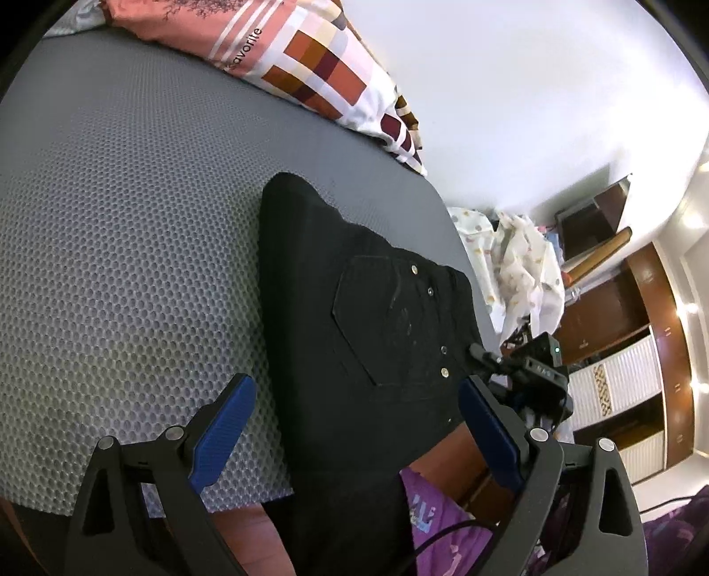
the point at (176, 180) camera range: 17 cm
nearer of the point at (449, 522) and the point at (165, 173): The point at (165, 173)
depth at the point at (375, 422): 17 cm
